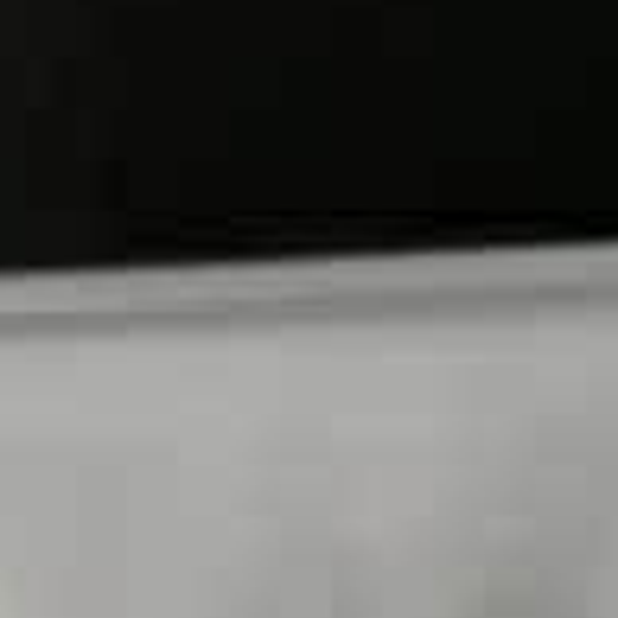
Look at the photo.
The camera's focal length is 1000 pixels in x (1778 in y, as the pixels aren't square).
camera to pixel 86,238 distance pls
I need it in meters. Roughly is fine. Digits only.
0.13
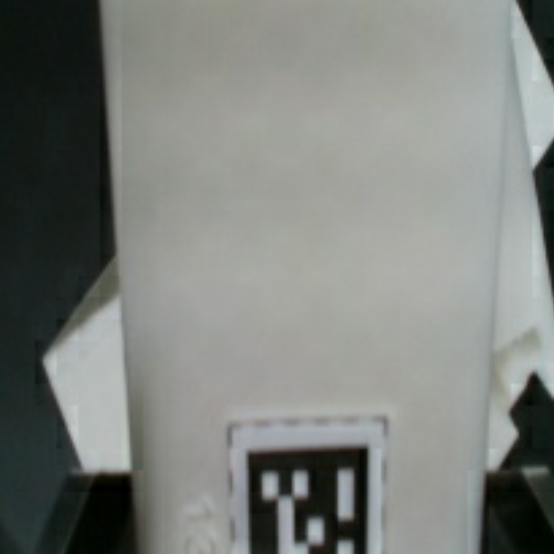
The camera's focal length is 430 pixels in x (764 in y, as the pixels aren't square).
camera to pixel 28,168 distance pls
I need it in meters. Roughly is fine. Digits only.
0.24
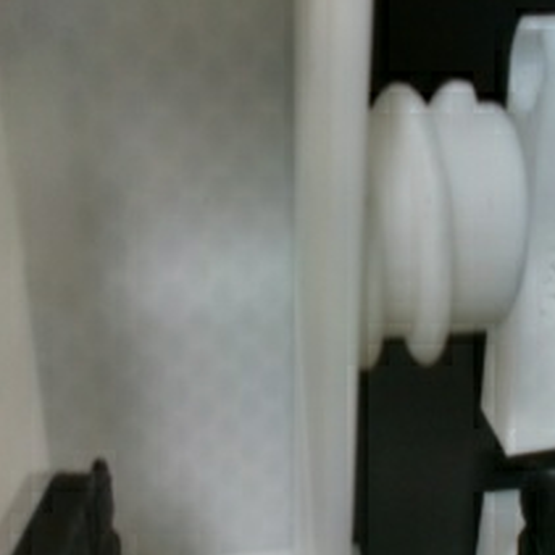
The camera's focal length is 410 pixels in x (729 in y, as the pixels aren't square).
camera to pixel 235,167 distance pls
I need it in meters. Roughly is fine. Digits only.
0.09
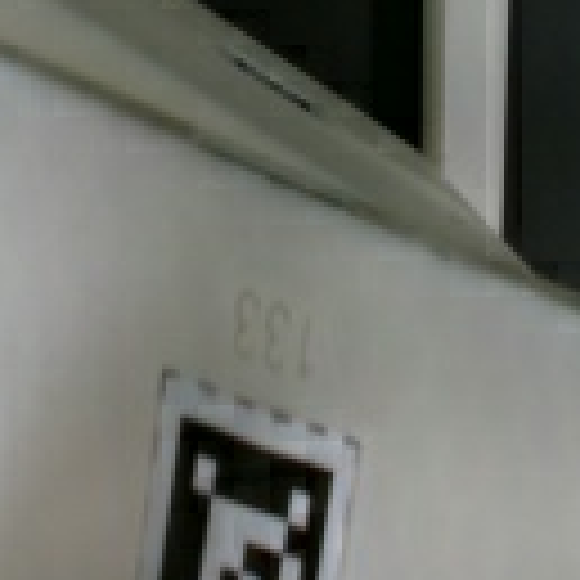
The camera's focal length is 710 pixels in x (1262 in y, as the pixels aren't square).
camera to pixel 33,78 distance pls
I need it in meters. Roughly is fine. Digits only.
0.08
